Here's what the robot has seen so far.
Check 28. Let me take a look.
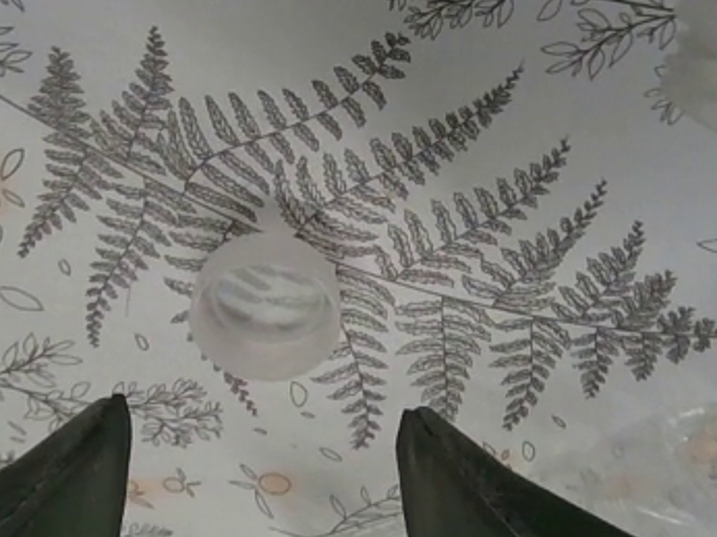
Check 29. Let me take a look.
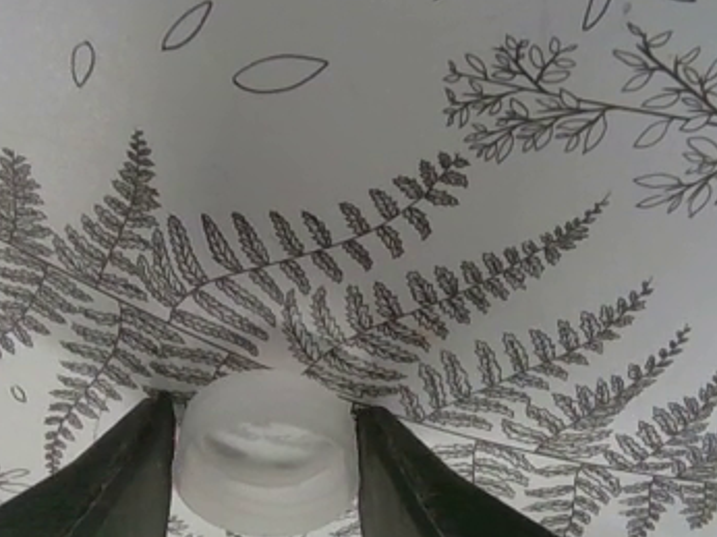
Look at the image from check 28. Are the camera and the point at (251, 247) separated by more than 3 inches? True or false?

true

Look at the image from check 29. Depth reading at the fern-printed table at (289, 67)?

approx. 4.3 inches

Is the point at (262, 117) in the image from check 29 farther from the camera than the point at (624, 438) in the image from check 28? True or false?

false

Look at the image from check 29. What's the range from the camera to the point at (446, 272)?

approx. 5.1 inches

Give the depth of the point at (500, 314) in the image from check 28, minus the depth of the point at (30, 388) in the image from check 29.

1.8 inches

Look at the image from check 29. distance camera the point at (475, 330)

approx. 5.4 inches

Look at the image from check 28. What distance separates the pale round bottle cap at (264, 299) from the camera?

approx. 7.2 inches

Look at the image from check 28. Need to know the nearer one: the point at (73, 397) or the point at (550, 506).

the point at (550, 506)

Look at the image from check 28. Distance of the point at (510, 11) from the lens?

approx. 5.9 inches

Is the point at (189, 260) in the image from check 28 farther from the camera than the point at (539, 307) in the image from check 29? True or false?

true

